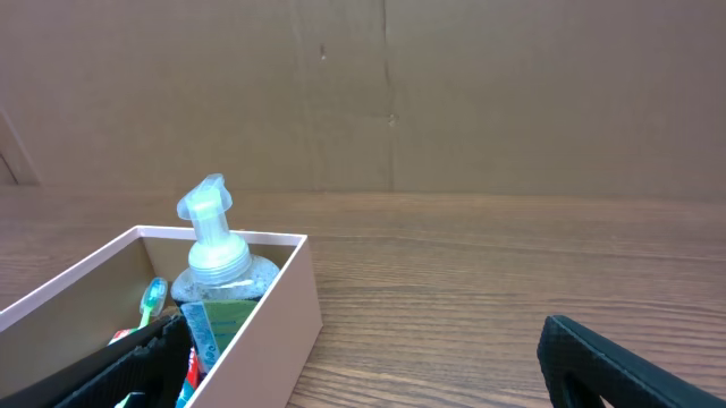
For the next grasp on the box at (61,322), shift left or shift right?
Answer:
left
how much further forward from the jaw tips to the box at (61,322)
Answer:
~0.164 meters
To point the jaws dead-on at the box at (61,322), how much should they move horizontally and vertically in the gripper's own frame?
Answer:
left 0.252 meters, down 0.148 meters
